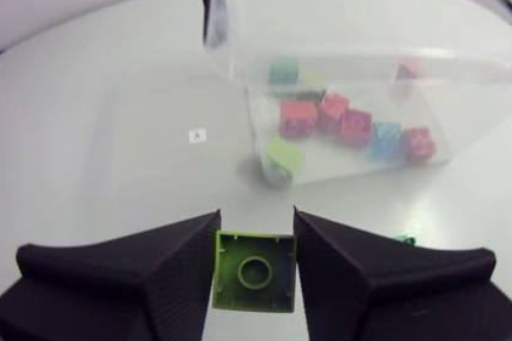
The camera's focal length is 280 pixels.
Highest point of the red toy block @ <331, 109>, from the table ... 13.1cm
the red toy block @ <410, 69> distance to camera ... 9.6cm
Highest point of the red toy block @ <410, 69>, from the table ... 17.2cm
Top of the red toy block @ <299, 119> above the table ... 12.8cm
